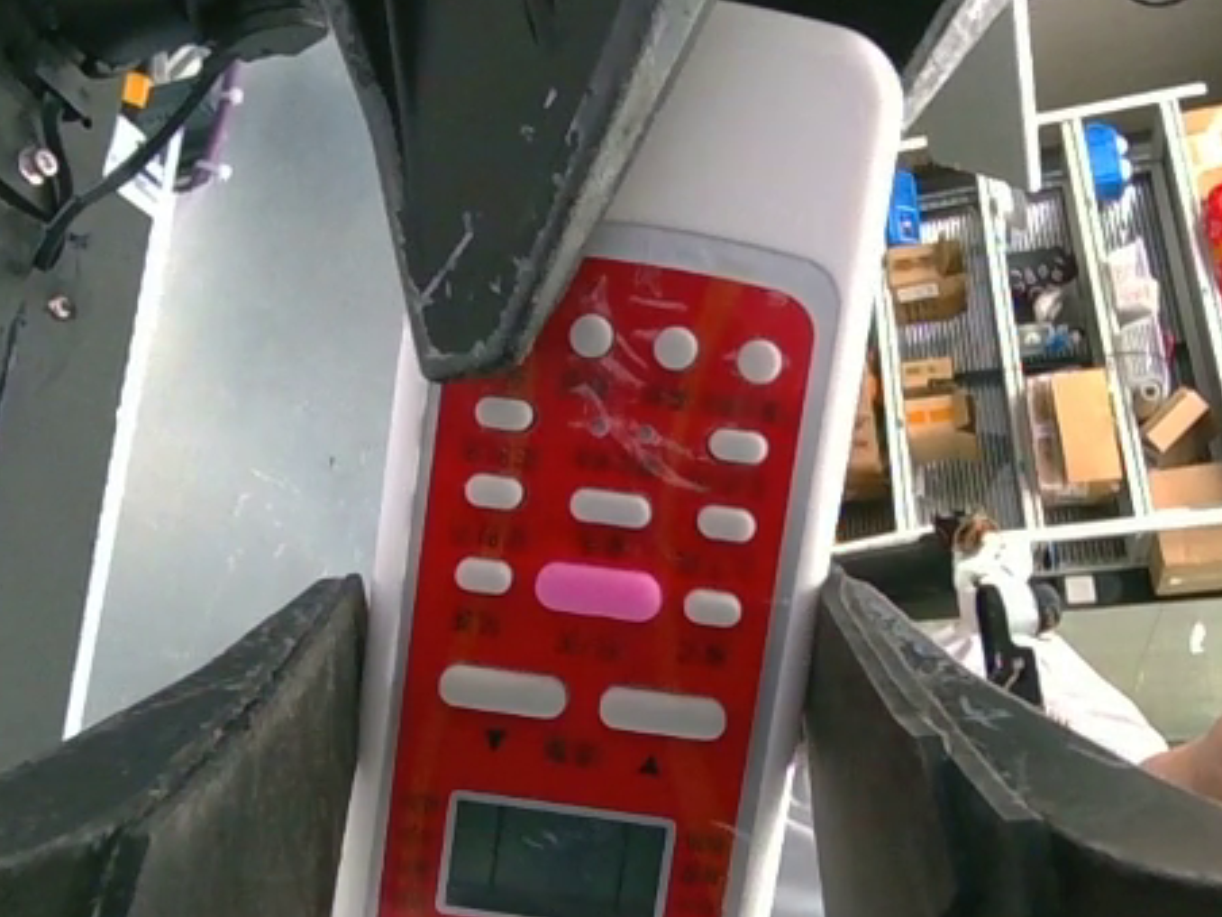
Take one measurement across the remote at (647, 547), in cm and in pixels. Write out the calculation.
True span ≈ 5.1 cm
Endpoints: (388, 503), (822, 578)
Span in pixels = √((822 − 388)² + (578 − 503)²) = 440 px
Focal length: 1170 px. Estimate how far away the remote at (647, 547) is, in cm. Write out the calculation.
Distance from the camera = focal length × true span ÷ span in pixels = 1170 × 5.1 ÷ 440 = 13.6 cm
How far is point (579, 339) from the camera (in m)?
0.129
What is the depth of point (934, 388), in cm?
424.6
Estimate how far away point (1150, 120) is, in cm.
399.8
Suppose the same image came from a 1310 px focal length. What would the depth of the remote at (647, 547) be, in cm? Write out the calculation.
Distance from the camera = focal length × true span ÷ span in pixels = 1310 × 5.1 ÷ 440 = 15.2 cm
